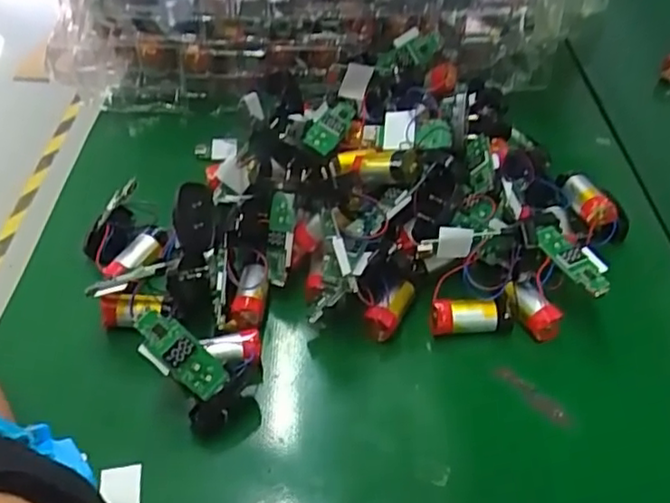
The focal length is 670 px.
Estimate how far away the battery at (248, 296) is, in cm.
31.2
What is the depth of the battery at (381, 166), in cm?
32.3
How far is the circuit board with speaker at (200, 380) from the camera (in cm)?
26.8
